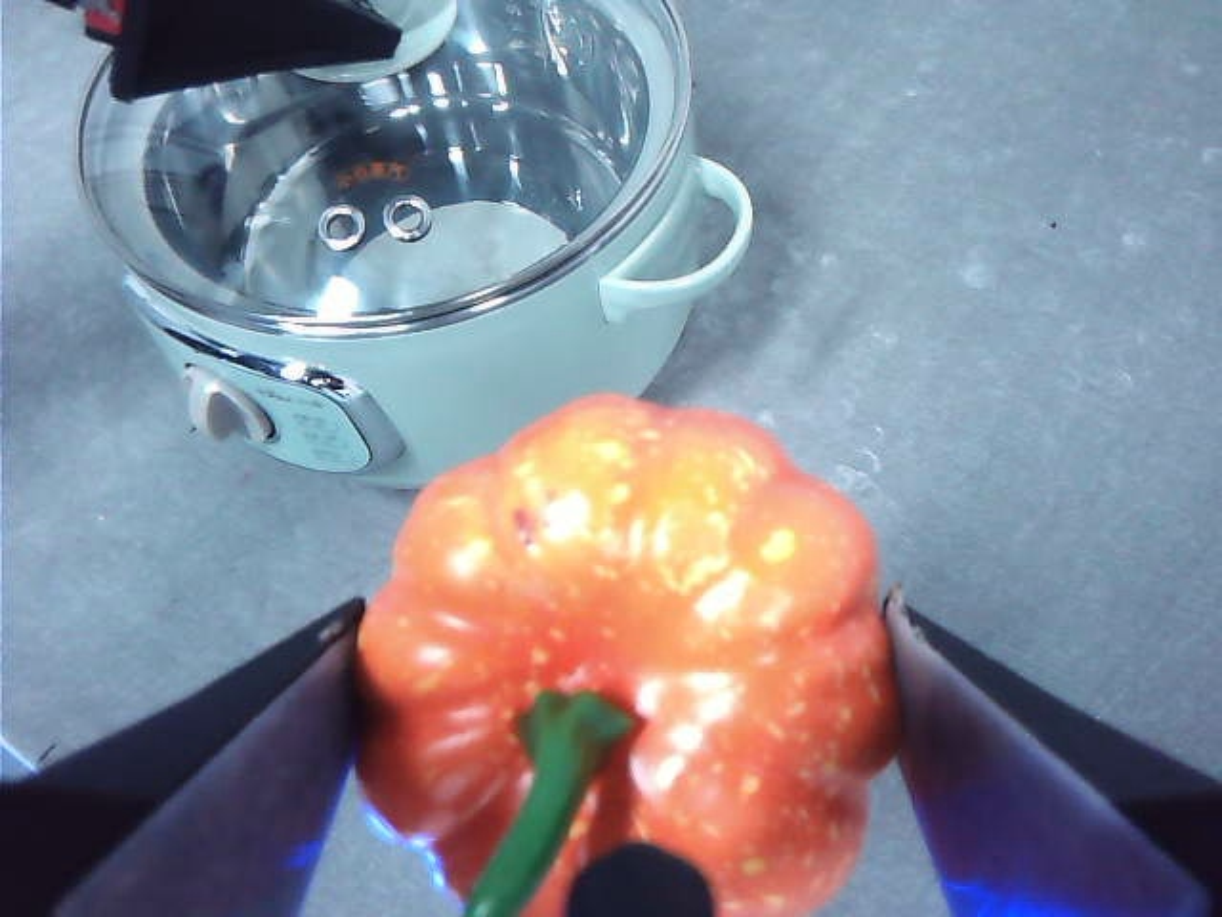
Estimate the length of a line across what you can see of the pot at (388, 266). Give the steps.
Real span ≈ 23.7 cm
Edges: (132, 298), (743, 189)
Span in the image = sqrt((743 - 132)^2 + (298 - 189)^2) = 621 px
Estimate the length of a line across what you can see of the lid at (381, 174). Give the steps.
Real span ≈ 22.4 cm
Edges: (104, 226), (684, 118)
Span in the image = sqrt((684 - 104)^2 + (226 - 118)^2) = 590 px
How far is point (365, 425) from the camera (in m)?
0.329
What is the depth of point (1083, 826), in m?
0.088
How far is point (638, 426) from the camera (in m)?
0.120
